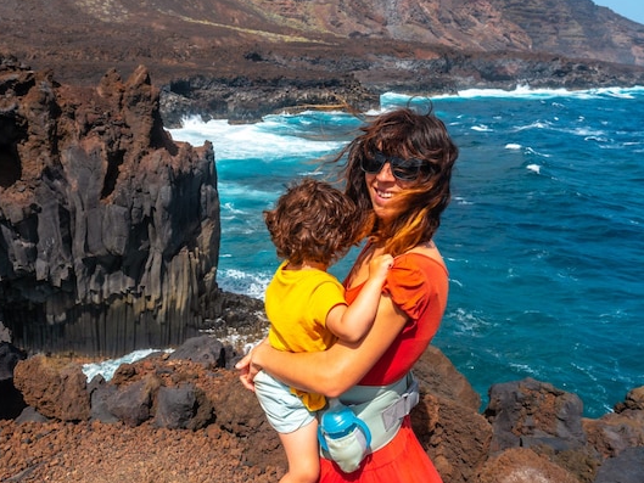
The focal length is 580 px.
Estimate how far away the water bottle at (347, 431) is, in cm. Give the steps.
Edge pixels: (320, 413), (368, 455)
Real span ≈ 23.7 cm
Span in pixels = √((368 − 320)² + (455 − 413)²) = 64 px
Depth = focal length × real span ÷ span in pixels = 580 × 23.7 ÷ 64 = 214.8 cm
